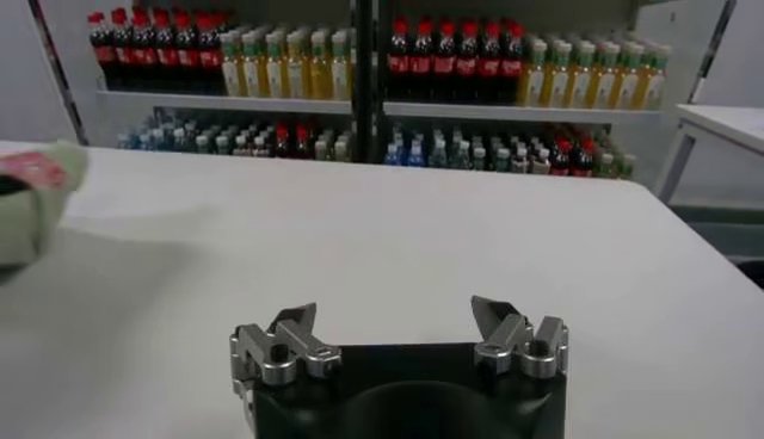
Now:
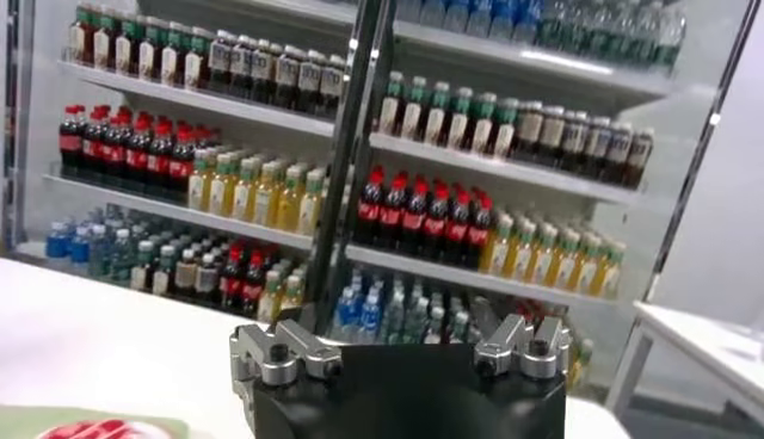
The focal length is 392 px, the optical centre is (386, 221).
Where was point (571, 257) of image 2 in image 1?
[611, 72]
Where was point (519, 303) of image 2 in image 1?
[559, 131]
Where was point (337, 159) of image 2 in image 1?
[357, 16]
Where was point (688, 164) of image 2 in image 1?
out of view
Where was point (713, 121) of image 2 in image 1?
out of view
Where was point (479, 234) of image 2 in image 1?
[512, 66]
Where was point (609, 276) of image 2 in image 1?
[652, 84]
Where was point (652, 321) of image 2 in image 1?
[696, 120]
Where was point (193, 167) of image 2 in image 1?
[223, 54]
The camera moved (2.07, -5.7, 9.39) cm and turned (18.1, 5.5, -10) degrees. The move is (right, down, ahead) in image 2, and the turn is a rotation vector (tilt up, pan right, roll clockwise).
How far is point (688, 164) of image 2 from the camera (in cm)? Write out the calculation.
Same point in image 1: out of view, so can't triangulate
Estimated depth ≈ 110.9 cm
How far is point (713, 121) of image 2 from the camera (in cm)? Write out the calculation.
Same point in image 1: out of view, so can't triangulate
Estimated depth ≈ 104.8 cm
